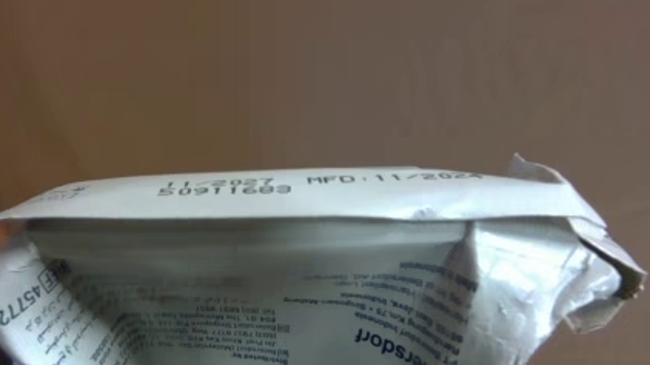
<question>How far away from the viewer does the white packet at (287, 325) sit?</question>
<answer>approximately 67 millimeters</answer>
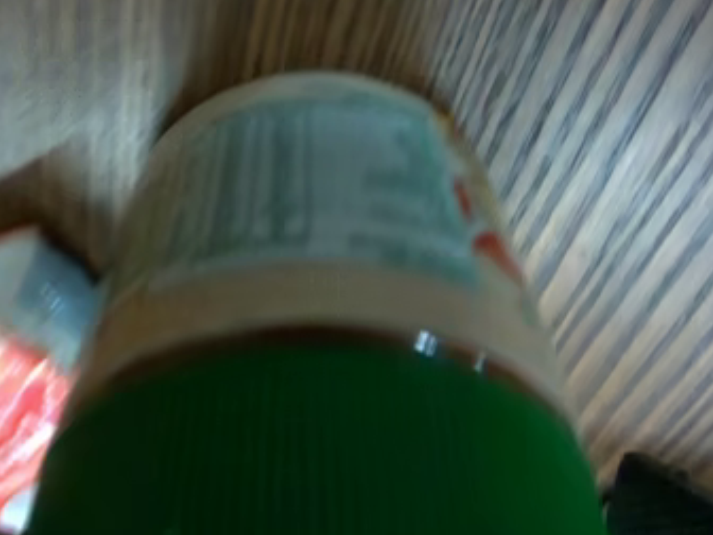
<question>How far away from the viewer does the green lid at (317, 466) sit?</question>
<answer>approximately 56 millimeters</answer>
